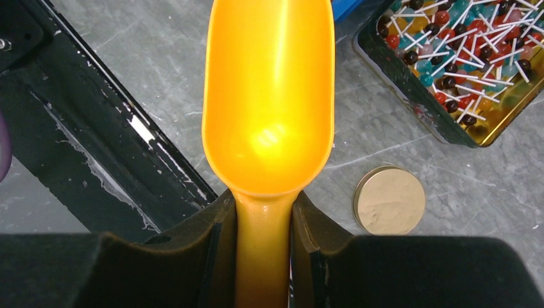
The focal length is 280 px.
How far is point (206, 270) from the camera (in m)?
0.073
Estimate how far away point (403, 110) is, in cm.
31.7
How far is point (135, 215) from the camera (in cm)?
29.3
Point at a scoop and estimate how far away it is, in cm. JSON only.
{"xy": [269, 111], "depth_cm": 12.8}
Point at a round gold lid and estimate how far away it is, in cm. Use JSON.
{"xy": [390, 194], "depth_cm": 31.6}
